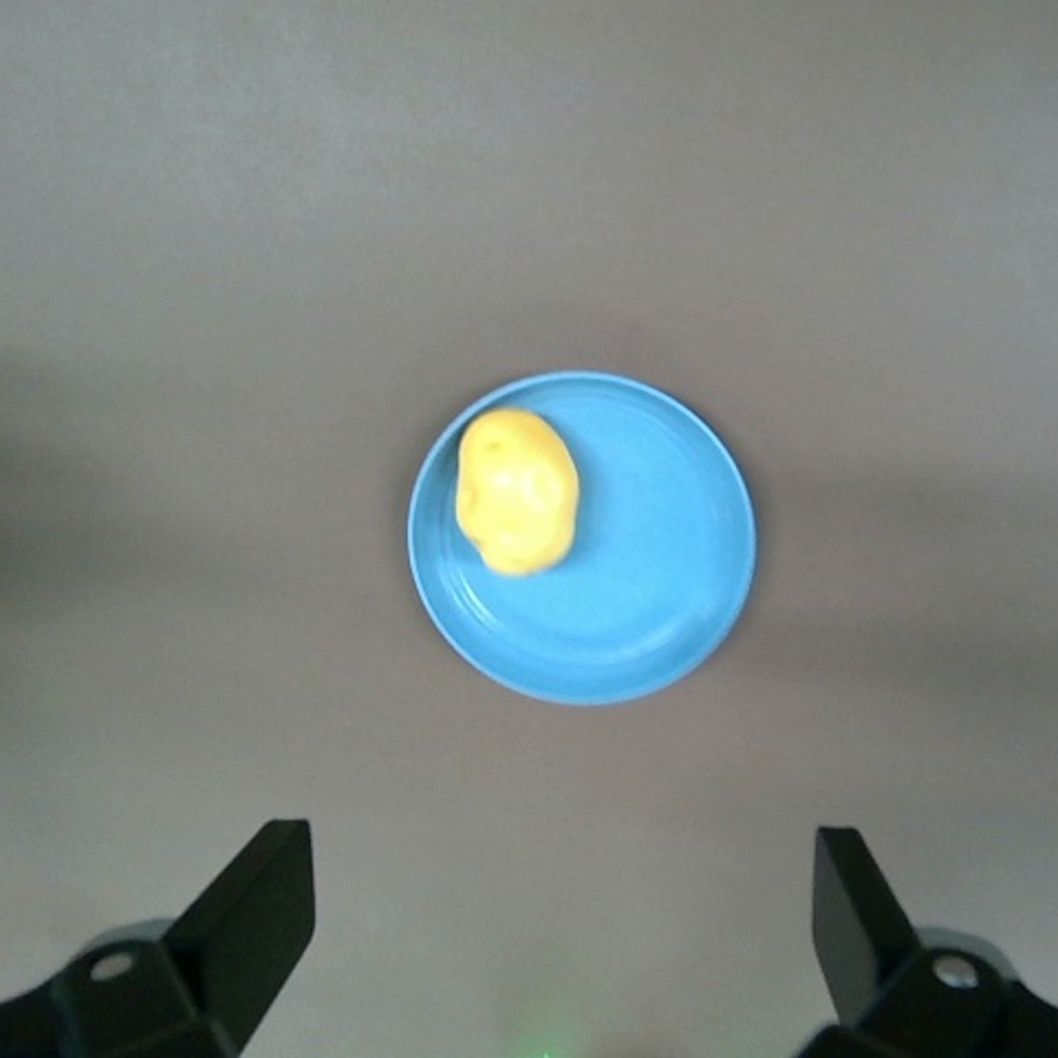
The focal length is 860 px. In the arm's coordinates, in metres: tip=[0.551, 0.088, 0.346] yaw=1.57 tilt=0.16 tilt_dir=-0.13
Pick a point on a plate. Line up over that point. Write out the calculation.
Plate: pixel (646, 594)
Spot straight below the gripper: (614, 472)
Gap right in the image ≈ 0.019 m
Gap up in the image ≈ -0.075 m
Image right, in the arm's axes = (cos(yaw), sin(yaw)) = (cos(1.57), sin(1.57)) = (0.001, 1.000)
Image up, in the arm's axes = (-sin(yaw), cos(yaw)) = (-1.000, 0.001)
Move = gap right × image right + gap up × image up = 0.019 × (0.001, 1.000) + (-0.075) × (-1.000, 0.001) = (0.075, 0.019) m
New position = tip + move = (0.551, 0.088) + (0.075, 0.019) = (0.626, 0.107) m
Distance to move = √(0.075² + 0.019²) = 0.077 m
Lined up already (within 0.02 m)? 0.077 ≥ 0.02, so no
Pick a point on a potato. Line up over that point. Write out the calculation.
Potato: pixel (516, 490)
Spot straight below the gripper: (614, 472)
Gap right in the image ≈ -0.050 m
Gap up in the image ≈ 0.001 m
Image right, in the arm's axes = (cos(yaw), sin(yaw)) = (cos(1.57), sin(1.57)) = (0.001, 1.000)
Image up, in the arm's axes = (-sin(yaw), cos(yaw)) = (-1.000, 0.001)
Move = gap right × image right + gap up × image up = -0.050 × (0.001, 1.000) + 0.001 × (-1.000, 0.001) = (-0.001, -0.050) m
New position = tip + move = (0.551, 0.088) + (-0.001, -0.050) = (0.550, 0.038) m
Distance to move = √((-0.001)² + (-0.050)²) = 0.050 m
Lined up already (within 0.02 m)? 0.050 ≥ 0.02, so no
